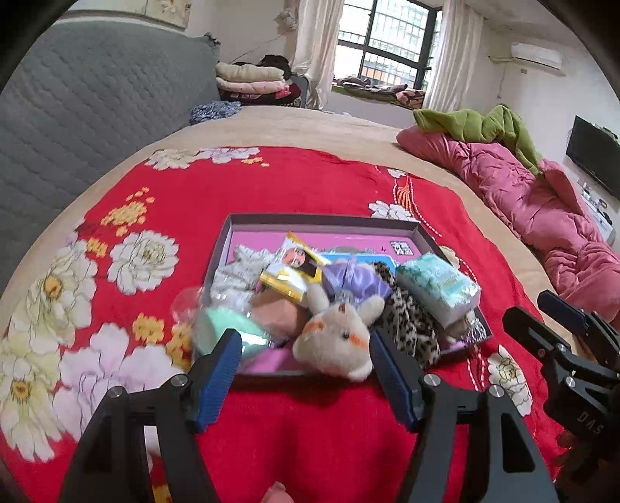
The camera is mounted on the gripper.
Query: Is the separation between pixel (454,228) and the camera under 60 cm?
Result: yes
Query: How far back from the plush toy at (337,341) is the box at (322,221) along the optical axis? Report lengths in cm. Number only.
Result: 18.4
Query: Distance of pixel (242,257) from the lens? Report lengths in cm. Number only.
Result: 24.4
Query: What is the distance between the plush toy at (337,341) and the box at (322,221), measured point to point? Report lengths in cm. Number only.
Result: 22.0
